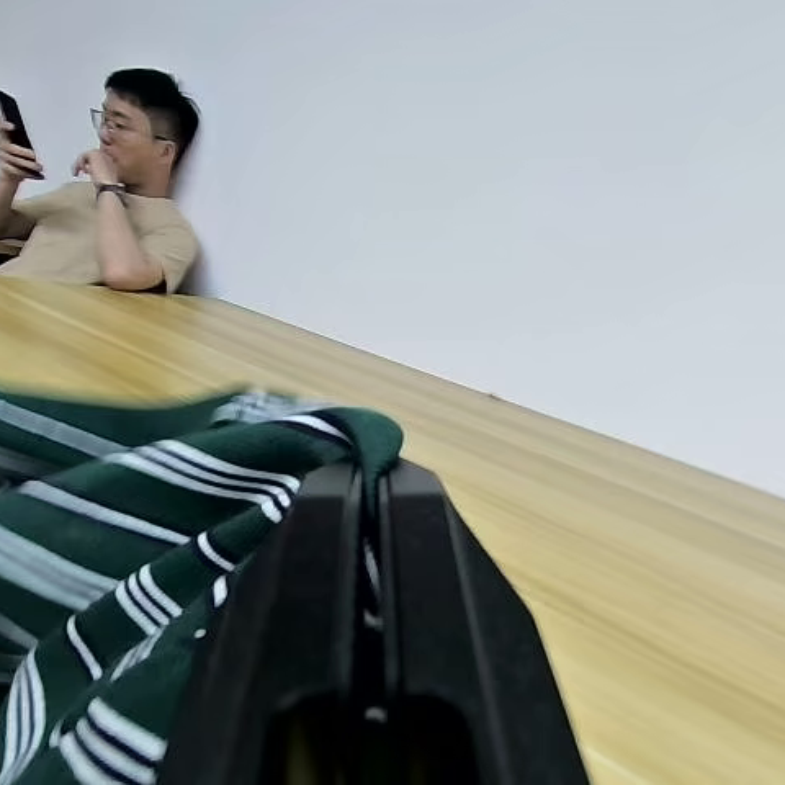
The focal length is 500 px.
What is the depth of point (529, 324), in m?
0.743
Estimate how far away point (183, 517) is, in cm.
11.7
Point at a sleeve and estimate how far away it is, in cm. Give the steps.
Location: (172, 246)
Edge pixels: (159, 264), (197, 241)
Size in the image = √((197 - 159)² + (264 - 241)²) = 44 px
True size ≈ 9.6 cm
Depth = focal length × true size / size in the image = 500 × 9.6 / 44 = 109.1 cm
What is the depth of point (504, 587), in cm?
6.6
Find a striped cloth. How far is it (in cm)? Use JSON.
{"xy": [49, 548], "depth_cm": 13.0}
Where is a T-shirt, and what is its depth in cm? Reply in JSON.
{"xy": [59, 252], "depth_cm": 104.8}
